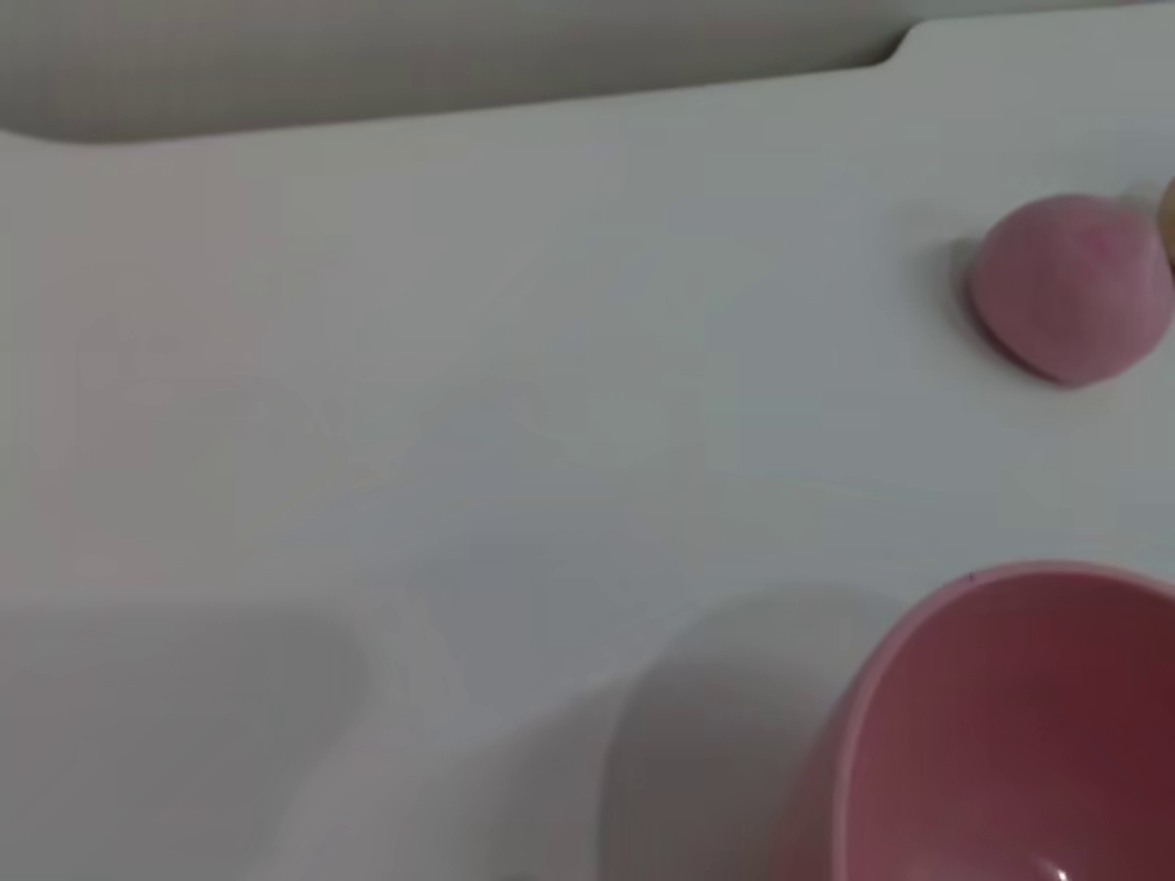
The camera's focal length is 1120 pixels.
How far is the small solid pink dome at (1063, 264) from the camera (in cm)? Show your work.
True span ≈ 6.2 cm
Opposite edges: (1041, 201), (1105, 379)
Span in pixels = √((1105 − 1041)² + (379 − 201)²) = 189 px
Distance = focal length × true span / span in pixels = 1120 × 6.2 / 189 = 36.7 cm
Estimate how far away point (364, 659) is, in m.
0.24
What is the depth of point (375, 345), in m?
0.29
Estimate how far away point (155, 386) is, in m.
0.27
